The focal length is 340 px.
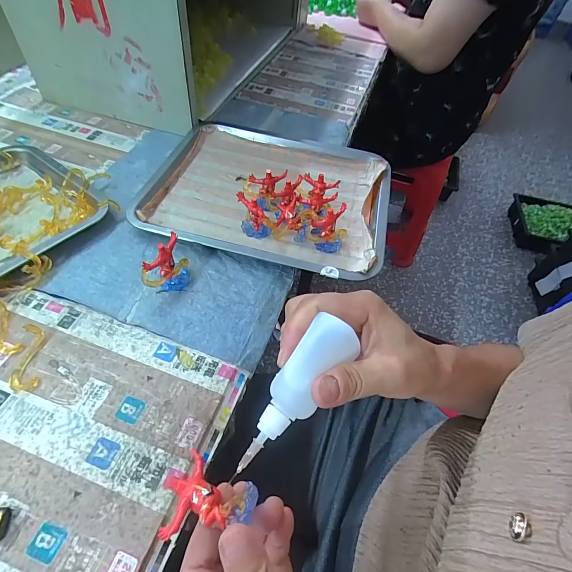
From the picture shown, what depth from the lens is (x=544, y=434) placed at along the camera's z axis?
217 millimetres

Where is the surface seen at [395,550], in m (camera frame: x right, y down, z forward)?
(0.084, 0.204, 0.265)

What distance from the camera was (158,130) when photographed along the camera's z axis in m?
0.55

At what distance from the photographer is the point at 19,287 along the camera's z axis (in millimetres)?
343

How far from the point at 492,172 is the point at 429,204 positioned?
2.993ft

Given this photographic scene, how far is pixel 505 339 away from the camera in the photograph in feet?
4.05

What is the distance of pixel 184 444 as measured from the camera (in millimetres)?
275

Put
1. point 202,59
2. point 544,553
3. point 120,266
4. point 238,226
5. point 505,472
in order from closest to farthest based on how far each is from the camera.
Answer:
1. point 544,553
2. point 505,472
3. point 120,266
4. point 238,226
5. point 202,59

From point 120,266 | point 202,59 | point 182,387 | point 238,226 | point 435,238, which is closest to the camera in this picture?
point 182,387

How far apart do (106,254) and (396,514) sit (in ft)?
1.27

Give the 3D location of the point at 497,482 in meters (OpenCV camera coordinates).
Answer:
(0.137, 0.128, 0.225)

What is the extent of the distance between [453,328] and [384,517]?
1.08 m

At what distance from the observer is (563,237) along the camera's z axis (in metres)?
1.47

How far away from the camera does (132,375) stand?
30.4 cm

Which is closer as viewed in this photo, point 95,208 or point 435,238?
point 95,208

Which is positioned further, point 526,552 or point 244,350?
point 244,350

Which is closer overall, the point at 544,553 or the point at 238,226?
the point at 544,553

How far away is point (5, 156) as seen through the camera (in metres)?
0.44

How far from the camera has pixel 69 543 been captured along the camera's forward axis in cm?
22.8

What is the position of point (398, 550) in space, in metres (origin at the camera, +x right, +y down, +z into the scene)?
(0.085, 0.203, 0.263)

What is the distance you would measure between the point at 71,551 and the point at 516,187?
7.257ft

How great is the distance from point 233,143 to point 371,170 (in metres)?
0.22

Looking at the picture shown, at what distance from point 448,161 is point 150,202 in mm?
1020
